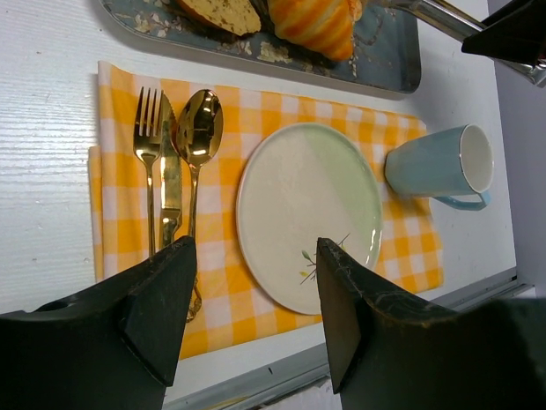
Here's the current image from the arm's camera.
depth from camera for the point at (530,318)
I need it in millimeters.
33 millimeters
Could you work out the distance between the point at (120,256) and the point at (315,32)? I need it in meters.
0.286 meters
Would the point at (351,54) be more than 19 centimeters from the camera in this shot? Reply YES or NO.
YES
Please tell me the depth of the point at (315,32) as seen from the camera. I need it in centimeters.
35.5 centimeters
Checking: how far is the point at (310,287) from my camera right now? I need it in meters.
0.378 meters
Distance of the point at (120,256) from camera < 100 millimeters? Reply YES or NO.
NO
